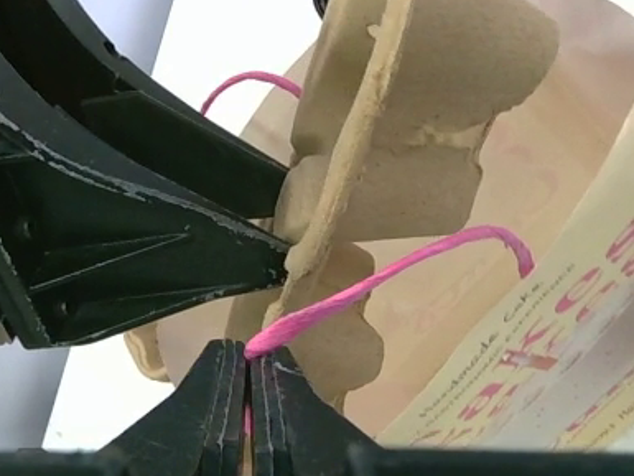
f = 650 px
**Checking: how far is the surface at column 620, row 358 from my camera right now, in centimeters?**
Somewhere near 31.0 centimeters.

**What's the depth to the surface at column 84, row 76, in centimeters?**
Maybe 19.9 centimeters.

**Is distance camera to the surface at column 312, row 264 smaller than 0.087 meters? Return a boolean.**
False

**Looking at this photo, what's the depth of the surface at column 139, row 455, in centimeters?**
The surface at column 139, row 455 sits about 7.7 centimeters away.

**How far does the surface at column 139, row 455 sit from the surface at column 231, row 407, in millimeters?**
Looks like 24 millimeters.

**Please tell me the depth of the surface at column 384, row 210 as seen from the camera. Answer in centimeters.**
Roughly 16.1 centimeters from the viewpoint.

